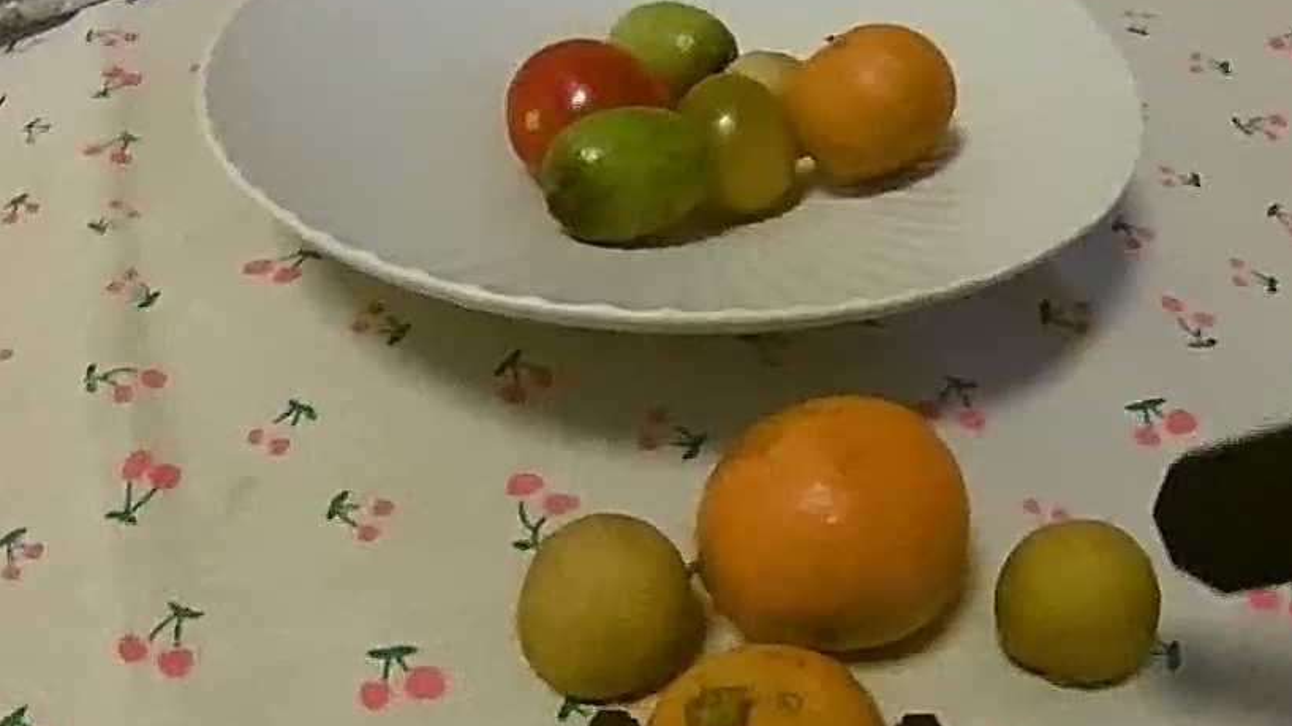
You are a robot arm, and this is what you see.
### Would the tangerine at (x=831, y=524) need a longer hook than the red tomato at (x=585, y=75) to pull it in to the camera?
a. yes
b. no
b

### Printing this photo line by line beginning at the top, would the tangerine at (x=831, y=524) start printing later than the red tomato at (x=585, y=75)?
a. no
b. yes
b

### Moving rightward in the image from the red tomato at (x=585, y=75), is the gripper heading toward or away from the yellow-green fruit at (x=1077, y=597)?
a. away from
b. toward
b

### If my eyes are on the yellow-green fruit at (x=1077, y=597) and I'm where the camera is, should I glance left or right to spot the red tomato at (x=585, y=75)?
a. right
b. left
b

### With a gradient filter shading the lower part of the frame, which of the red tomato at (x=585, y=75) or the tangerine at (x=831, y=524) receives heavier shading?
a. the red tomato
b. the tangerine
b

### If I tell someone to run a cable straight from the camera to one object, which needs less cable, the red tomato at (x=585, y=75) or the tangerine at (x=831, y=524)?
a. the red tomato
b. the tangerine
b

